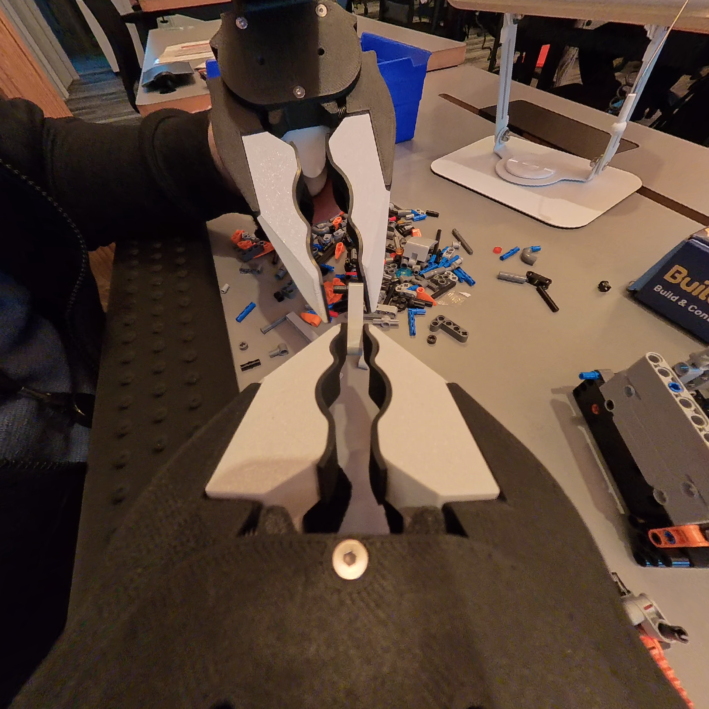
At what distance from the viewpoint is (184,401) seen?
0.687 feet

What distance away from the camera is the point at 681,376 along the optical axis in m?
0.154

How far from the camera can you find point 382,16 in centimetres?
219.2

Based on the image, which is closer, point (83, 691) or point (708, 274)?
point (83, 691)

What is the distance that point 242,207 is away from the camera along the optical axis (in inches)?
11.38

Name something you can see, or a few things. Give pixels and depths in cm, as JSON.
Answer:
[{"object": "desk", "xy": [499, 345], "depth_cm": 24.5}]

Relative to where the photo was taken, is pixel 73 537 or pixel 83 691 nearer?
pixel 83 691

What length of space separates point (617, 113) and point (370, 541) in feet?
7.576

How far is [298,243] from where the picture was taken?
15.4 centimetres

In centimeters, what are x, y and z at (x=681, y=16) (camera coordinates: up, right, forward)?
(25.0, 24.1, 21.9)

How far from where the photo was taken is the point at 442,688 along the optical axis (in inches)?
1.48

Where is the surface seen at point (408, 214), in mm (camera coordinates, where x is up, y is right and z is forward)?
(167, 65, 356)

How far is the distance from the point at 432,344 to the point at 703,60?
1.915 metres

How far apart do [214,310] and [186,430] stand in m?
0.118

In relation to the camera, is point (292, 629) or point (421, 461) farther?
point (421, 461)

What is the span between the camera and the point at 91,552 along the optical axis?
0.523 ft

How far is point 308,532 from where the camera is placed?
17.5cm

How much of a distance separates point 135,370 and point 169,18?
6.519 feet
